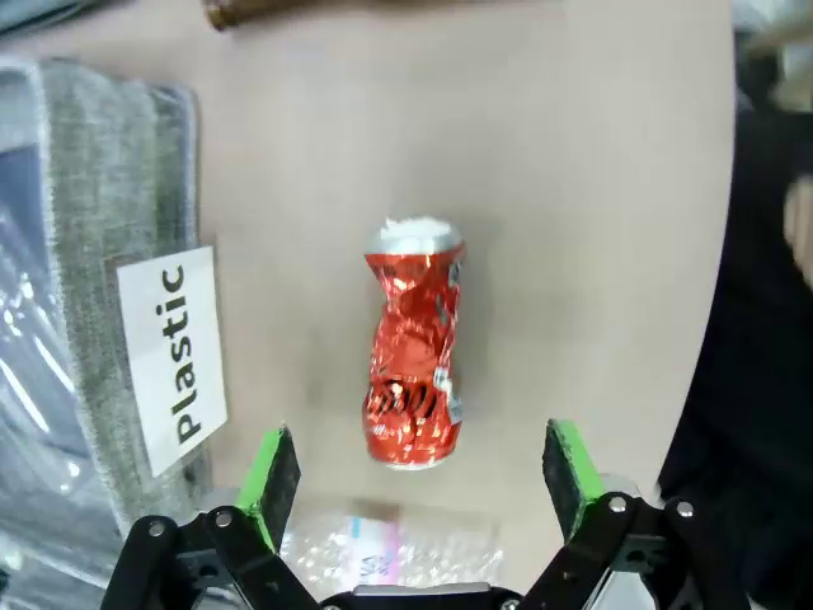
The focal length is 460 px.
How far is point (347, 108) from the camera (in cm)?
22.9
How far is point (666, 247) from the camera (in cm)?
25.9
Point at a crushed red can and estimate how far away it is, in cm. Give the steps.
Position in the image: (412, 342)
Edges: (411, 469), (413, 219)
Apparent size = √((413 − 411)² + (469 − 219)²) = 250 px
Physical size ≈ 12.7 cm
Depth = focal length × physical size / apparent size = 460 × 12.7 / 250 = 23.4 cm
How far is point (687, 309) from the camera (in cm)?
27.2
